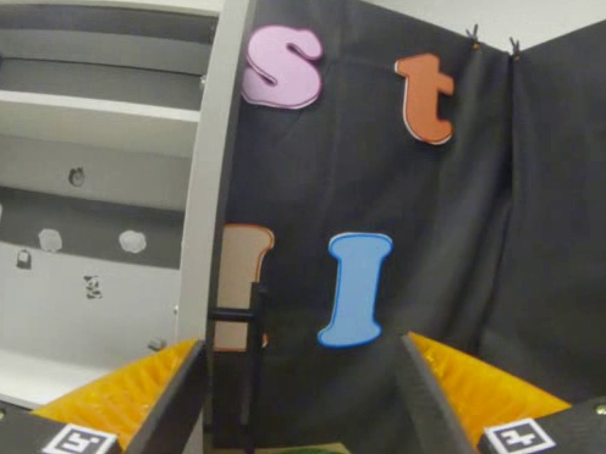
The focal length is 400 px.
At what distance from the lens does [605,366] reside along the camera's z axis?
0.57 meters

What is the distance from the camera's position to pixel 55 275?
0.66 m

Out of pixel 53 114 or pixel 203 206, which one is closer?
pixel 203 206

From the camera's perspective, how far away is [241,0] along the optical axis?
0.19 meters

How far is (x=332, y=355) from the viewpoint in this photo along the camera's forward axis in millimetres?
886

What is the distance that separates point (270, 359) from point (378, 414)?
1.166 feet

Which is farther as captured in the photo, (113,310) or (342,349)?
(342,349)

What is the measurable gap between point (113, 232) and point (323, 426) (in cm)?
73.4

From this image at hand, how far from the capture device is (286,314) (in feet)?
2.79

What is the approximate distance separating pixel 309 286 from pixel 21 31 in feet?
2.64

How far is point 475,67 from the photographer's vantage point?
3.009ft

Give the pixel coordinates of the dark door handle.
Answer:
(248, 370)

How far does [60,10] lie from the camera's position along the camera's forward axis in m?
0.38

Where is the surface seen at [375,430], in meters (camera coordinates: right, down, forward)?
(0.194, 0.635, 0.928)

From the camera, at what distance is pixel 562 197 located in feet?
2.45

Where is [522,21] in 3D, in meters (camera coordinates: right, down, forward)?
(0.695, -0.701, 0.922)

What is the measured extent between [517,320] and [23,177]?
44.23 inches
